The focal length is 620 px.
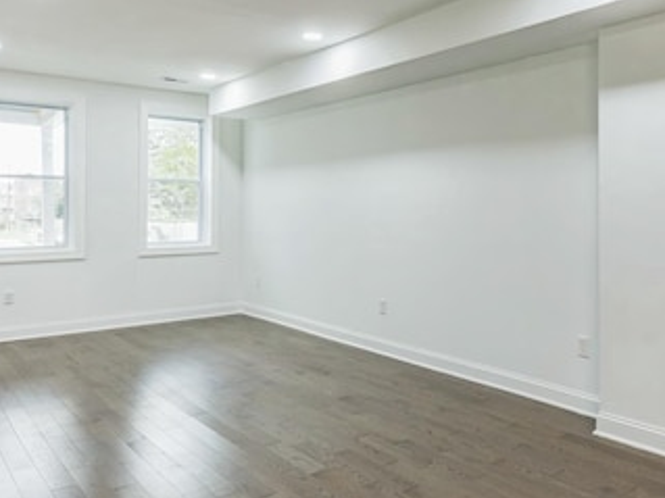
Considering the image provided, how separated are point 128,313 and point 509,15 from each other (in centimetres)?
552

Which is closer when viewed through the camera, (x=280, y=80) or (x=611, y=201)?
(x=611, y=201)

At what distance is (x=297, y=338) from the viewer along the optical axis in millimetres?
6525

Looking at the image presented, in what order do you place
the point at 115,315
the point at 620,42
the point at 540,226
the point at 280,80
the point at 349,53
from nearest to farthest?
the point at 620,42, the point at 540,226, the point at 349,53, the point at 280,80, the point at 115,315

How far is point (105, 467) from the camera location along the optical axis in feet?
11.5

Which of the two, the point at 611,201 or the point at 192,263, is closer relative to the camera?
the point at 611,201

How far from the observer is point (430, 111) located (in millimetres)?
5114

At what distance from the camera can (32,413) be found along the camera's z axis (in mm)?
4482

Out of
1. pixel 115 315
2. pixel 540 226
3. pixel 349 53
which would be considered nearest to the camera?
pixel 540 226

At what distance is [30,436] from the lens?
159 inches

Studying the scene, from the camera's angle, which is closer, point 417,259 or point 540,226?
point 540,226

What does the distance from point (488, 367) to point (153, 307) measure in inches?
172

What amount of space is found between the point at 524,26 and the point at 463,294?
7.15 ft

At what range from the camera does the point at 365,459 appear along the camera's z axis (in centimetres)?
344

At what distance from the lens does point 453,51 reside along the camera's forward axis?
13.4ft

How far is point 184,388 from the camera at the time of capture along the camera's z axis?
4.92m

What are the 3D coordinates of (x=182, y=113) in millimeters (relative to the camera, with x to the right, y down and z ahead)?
(-1729, -1627, 7679)

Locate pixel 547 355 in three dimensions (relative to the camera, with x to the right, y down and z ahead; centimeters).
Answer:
(150, 74, 420)

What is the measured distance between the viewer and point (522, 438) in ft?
11.8

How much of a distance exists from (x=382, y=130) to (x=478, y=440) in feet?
9.98

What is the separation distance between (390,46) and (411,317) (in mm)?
2286

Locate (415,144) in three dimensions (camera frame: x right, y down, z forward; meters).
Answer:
(0.74, -0.91, 5.29)

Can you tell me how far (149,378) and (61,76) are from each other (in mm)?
3570
